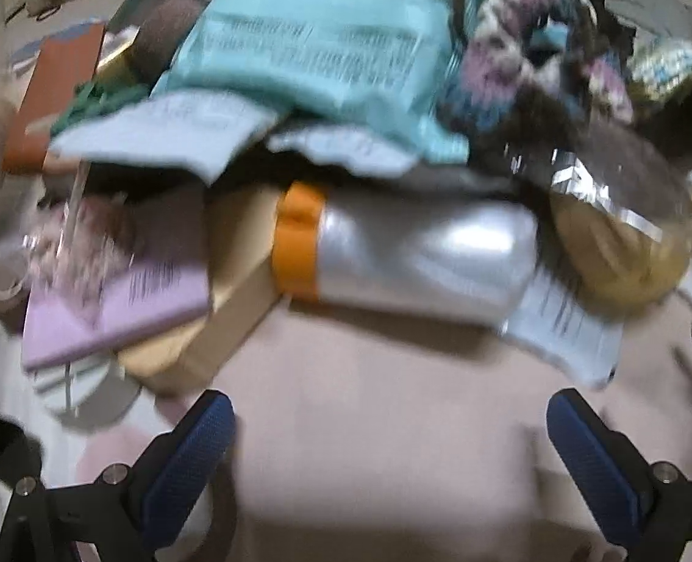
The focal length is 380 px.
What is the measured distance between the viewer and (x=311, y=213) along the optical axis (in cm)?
12.5

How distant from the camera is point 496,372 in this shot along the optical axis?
134 mm

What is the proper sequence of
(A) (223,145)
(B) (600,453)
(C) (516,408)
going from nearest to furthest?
(B) (600,453) → (A) (223,145) → (C) (516,408)

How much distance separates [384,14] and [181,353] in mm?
145

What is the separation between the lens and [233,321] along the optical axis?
0.441ft

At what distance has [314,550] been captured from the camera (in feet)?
0.340

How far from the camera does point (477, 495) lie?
4.39 inches

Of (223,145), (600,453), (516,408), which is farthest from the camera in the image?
(516,408)

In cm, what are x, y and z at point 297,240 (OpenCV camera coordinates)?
(-1.7, -1.4, 12.7)

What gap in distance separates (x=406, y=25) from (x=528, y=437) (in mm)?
162

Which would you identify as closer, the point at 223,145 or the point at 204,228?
the point at 223,145

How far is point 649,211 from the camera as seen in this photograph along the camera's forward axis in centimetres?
10.0

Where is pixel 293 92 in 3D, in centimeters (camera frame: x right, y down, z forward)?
(-2.1, -7.0, 12.7)

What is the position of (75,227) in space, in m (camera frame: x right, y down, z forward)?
(-0.115, -0.023, 0.126)

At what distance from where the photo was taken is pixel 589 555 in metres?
0.093

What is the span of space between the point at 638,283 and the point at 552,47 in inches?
3.92

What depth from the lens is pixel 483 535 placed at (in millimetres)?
104

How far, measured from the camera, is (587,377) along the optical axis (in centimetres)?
13.0

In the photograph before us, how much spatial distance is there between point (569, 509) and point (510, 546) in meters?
0.028

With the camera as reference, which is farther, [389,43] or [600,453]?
[389,43]

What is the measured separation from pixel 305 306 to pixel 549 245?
0.111 m

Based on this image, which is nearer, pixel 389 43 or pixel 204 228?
pixel 389 43

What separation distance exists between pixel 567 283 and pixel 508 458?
0.081 metres
